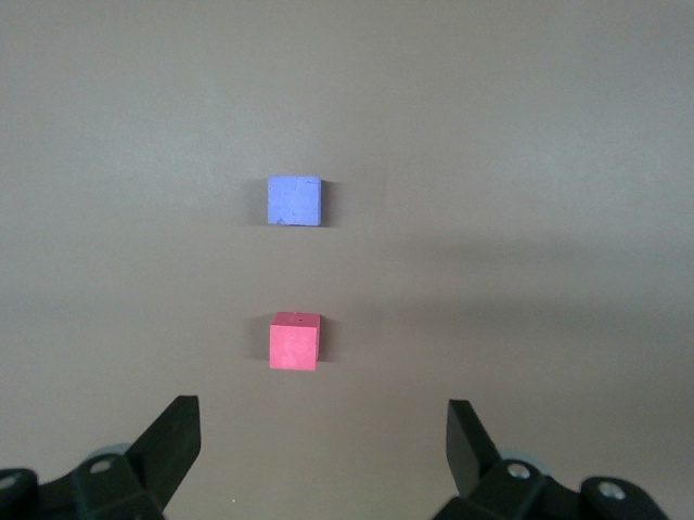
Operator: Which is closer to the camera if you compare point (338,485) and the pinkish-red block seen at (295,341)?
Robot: It's the pinkish-red block seen at (295,341).
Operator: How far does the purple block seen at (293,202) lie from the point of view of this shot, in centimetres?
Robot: About 51.2 centimetres.
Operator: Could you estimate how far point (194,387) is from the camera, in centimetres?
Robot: It's roughly 61.0 centimetres from the lens.
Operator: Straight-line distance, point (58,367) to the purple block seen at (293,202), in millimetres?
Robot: Roughly 429 millimetres.
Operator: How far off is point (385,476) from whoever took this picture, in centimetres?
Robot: It's about 63.5 centimetres away.
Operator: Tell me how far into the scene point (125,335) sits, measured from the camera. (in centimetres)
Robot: About 59.6 centimetres from the camera.
